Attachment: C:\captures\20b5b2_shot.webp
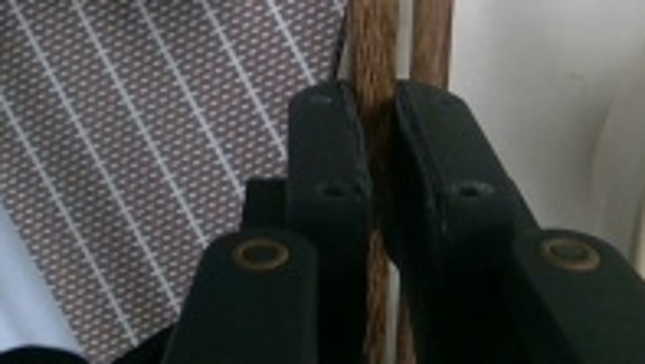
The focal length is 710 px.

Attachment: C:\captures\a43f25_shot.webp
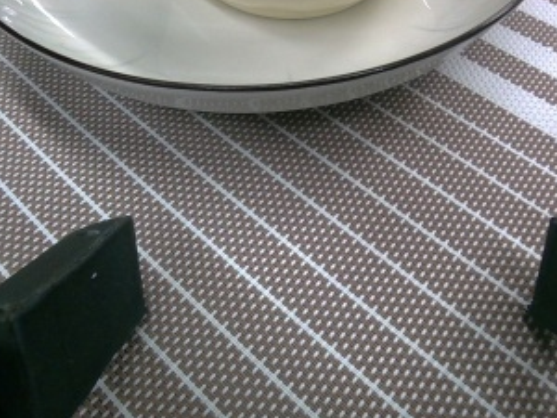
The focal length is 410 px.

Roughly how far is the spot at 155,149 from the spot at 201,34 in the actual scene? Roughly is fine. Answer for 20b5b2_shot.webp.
28 mm
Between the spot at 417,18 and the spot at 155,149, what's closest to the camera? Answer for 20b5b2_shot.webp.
the spot at 417,18
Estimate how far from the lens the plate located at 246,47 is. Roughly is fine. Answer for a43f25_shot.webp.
123 mm
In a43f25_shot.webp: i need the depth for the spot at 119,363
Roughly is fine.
92 mm
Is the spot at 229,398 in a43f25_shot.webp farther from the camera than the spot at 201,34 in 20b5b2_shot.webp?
no
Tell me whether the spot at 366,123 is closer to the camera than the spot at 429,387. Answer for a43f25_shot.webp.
no
